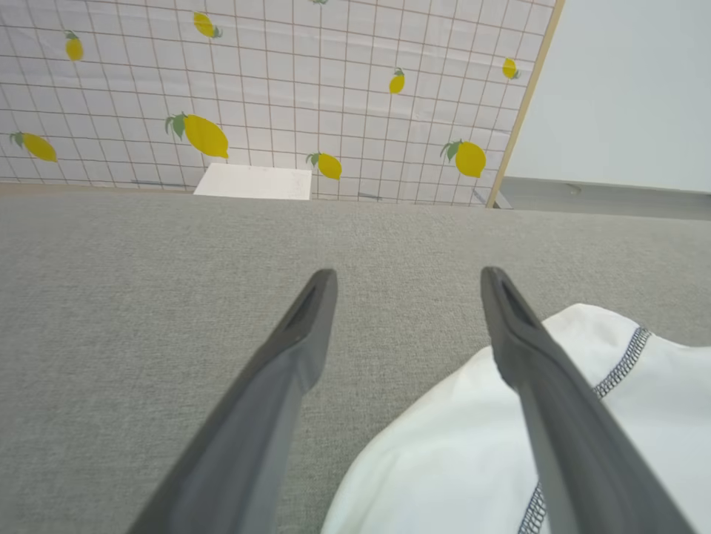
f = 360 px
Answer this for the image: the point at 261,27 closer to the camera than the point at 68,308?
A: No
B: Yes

A

